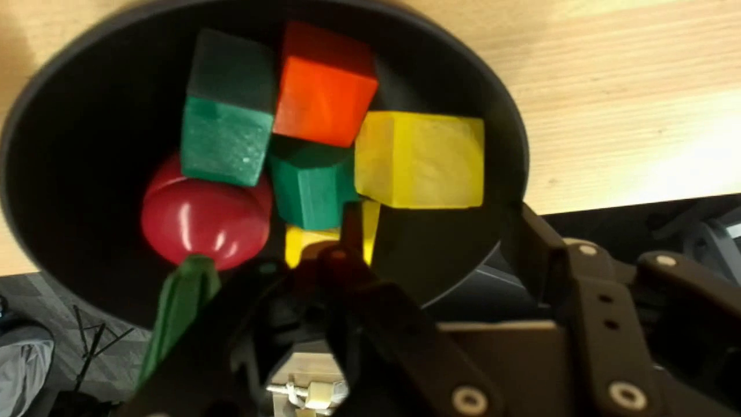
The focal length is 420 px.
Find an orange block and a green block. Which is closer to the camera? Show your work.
Orange block: pixel (327, 79), depth ≈ 14.8 cm
Green block: pixel (312, 167), depth ≈ 17.5 cm
Compare the depths: 14.8 < 17.5
Closer to the camera: orange block
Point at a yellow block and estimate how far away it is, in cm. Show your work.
Position in the image: (418, 149)
Opposite edges: (355, 158), (483, 162)
Size in the image = √((483 − 355)² + (162 − 158)²) = 128 px
Real size ≈ 5.1 cm
Depth = focal length × real size / size in the image = 420 × 5.1 / 128 = 16.7 cm
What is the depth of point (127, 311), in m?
0.17
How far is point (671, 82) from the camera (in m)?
0.19
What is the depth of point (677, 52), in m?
0.18
